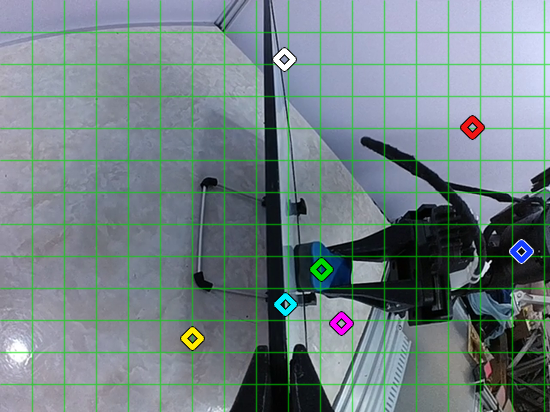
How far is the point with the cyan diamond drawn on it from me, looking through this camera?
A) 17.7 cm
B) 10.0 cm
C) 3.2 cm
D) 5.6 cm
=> B
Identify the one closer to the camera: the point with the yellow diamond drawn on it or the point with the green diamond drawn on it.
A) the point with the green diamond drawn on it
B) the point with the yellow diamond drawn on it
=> A
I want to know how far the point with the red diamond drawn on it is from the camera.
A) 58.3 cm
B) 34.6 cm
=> A
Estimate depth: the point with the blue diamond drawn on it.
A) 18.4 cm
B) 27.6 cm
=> A
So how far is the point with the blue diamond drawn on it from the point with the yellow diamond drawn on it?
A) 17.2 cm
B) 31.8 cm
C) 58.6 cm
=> B
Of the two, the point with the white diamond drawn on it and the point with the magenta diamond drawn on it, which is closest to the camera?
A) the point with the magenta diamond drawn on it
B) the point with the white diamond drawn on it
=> A
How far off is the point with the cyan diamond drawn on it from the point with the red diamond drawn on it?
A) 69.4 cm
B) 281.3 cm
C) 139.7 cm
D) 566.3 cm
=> A
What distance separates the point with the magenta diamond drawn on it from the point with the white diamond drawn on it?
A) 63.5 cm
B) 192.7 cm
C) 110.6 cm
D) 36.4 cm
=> A
